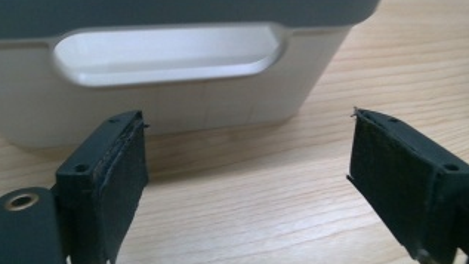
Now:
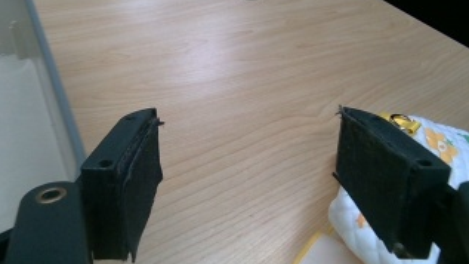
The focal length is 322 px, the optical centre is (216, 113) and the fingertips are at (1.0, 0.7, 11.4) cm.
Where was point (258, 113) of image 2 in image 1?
[445, 27]
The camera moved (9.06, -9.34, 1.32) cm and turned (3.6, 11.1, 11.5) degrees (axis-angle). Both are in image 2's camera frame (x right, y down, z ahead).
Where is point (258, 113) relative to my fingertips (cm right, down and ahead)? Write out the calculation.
In image 1: (445, 27)
Lens distortion: small
Corrected for the turn = (445, 27) rotated by (-3.6, -11.1, -11.5) degrees = (342, 23)
Disparity in y = 23 - 113 = -90 px
Pixels from centre = 23 - 113 = -90 px
Depth = (focal length · move down - pixels from centre · move ahead) / disparity = (322 · (-9.34) - (-90) · 1.32) / (-90) = (-3007.48 - (-118.8)) / (-90) = -2888.68 / (-90) = 32.1 cm
Right of the camera = (x - centre x) · depth / focal length = (258 - 216) · 32.1 / 322 = 4.2 cm
Down from the camera = (y - centre y) · depth / focal length = (113 - 113) · 32.1 / 322 = 0.0 cm
Offset = (right, down, depth) - fingertips = (4.2, 0.0, 32.1) - (1.0, 0.7, 11.4) = (3.2, -0.7, 20.7) cm
If I closed now, would that point be between the fingertips? no
